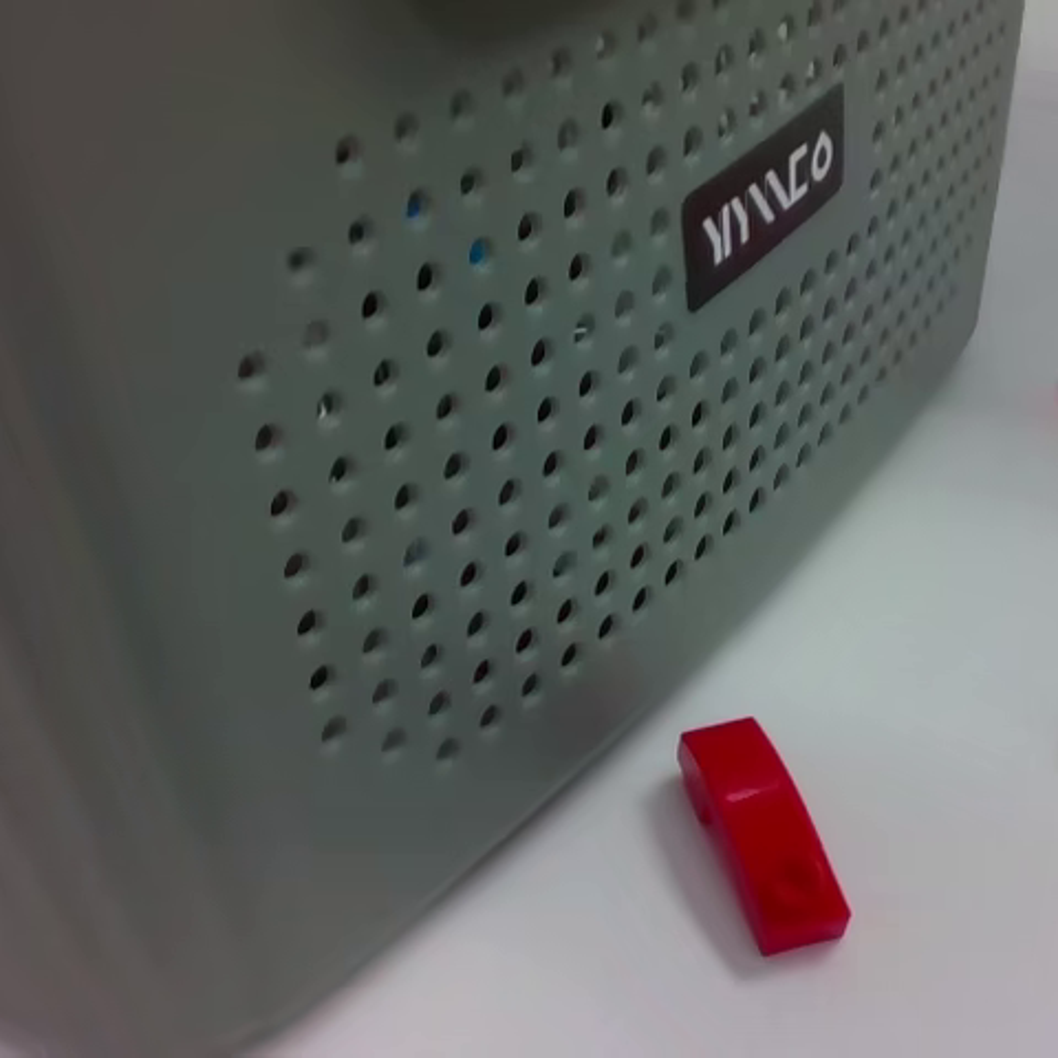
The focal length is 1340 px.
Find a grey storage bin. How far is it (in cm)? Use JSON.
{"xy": [386, 369], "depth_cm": 18.3}
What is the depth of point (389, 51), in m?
0.16
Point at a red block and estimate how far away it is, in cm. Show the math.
Position in the image: (739, 787)
Edge pixels: (722, 854), (808, 814)
Size in pixels = sqrt((808 - 722)^2 + (854 - 814)^2) = 95 px
True size ≈ 1.7 cm
Distance = focal length * true size / size in pixels = 1340 * 1.7 / 95 = 24.0 cm
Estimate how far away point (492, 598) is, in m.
0.22
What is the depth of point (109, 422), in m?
0.15
